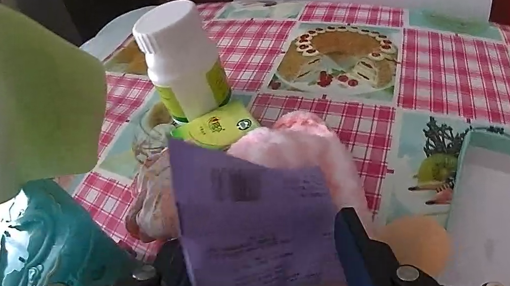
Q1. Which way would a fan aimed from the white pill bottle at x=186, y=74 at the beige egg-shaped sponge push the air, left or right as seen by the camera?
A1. right

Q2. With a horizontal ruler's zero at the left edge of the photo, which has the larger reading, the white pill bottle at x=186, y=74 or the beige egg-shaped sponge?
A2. the beige egg-shaped sponge

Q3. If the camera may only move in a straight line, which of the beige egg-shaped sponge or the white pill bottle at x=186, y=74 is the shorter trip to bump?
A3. the beige egg-shaped sponge

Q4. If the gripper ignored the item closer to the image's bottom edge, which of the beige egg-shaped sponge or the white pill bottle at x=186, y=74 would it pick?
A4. the white pill bottle

